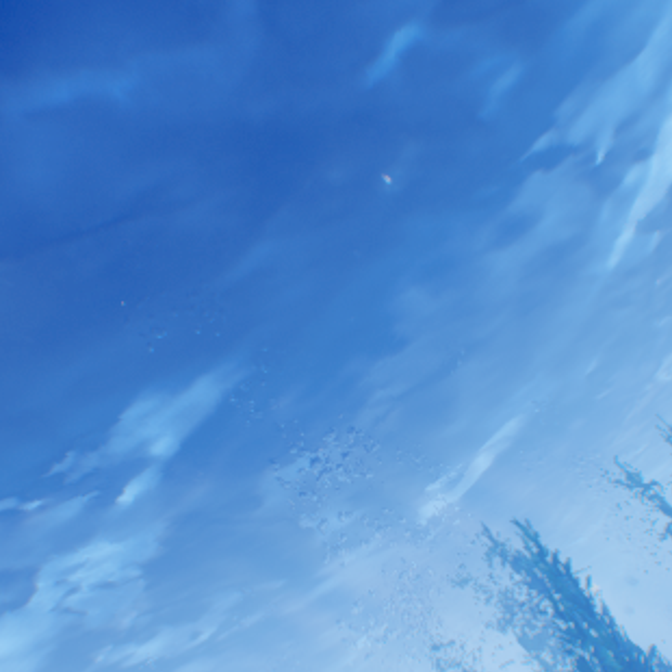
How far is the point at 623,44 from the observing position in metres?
13.0

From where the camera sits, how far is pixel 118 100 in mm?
9169

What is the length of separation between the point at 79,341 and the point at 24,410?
158cm

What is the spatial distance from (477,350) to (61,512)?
1043 cm

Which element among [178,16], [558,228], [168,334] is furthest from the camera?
[558,228]

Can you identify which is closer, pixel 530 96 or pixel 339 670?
pixel 530 96

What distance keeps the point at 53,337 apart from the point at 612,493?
110ft

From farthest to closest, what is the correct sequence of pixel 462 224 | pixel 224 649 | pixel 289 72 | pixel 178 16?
pixel 224 649, pixel 462 224, pixel 289 72, pixel 178 16

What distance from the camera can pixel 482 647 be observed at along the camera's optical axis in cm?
5159

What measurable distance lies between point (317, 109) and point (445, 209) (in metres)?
3.74

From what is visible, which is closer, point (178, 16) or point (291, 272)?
point (178, 16)

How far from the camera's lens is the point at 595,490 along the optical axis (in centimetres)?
3424

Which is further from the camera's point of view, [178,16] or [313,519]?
[313,519]

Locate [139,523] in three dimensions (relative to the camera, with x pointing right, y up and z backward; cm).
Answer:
(-438, -426, -1532)

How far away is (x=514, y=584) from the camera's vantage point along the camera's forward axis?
4061cm

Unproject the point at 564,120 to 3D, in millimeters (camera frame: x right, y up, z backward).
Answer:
(4260, 3827, -13549)

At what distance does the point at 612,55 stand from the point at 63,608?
16322 mm

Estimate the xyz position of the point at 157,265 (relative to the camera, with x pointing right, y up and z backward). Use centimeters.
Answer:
(-265, 94, -1101)

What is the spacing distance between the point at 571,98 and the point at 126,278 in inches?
331

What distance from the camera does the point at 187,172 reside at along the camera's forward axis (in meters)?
10.3

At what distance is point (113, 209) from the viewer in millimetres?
10054

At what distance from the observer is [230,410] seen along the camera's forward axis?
562 inches

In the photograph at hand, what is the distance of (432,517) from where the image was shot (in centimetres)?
2461
